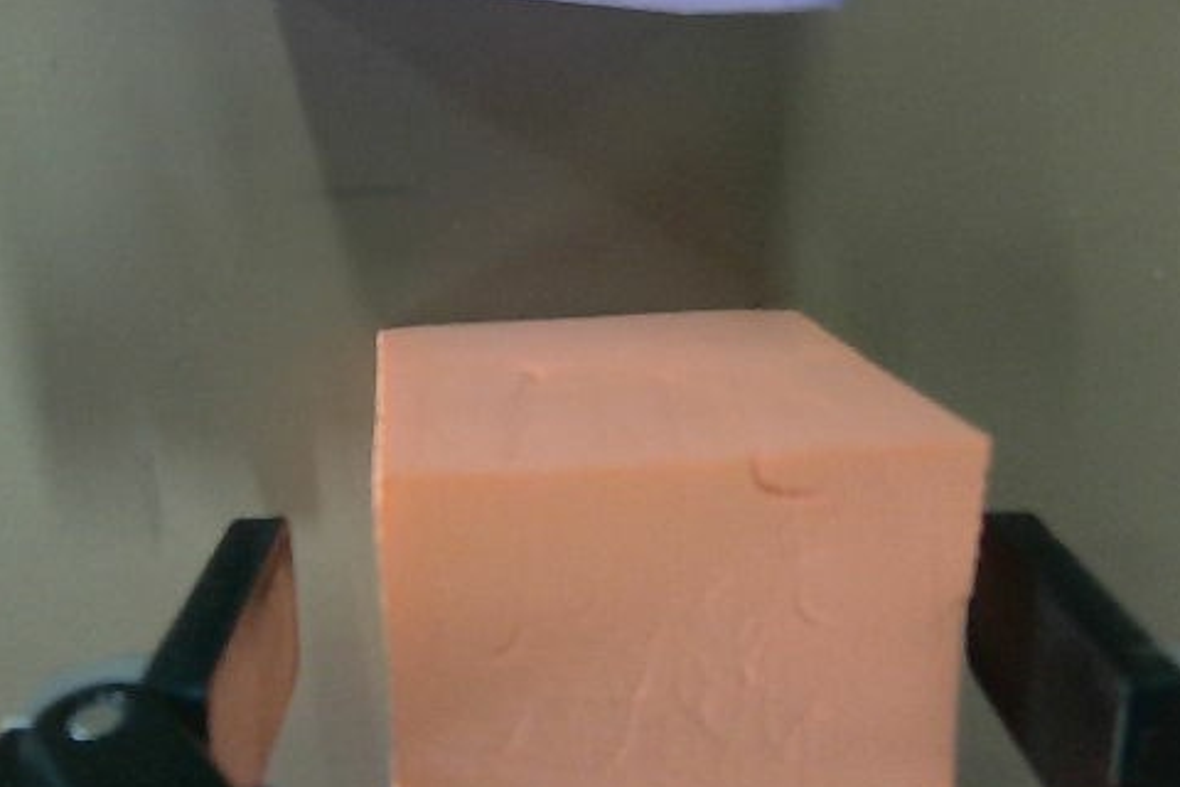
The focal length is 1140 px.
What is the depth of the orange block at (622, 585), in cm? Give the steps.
Actual size: about 6.0 cm
Opposite edges: (382, 585), (969, 585)
Size in the image = 969 - 382 = 587 px
Distance from the camera = focal length * actual size / size in the image = 1140 * 6.0 / 587 = 11.7 cm
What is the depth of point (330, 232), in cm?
16.0
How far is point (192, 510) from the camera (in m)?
0.16
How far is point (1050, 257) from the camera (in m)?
0.17
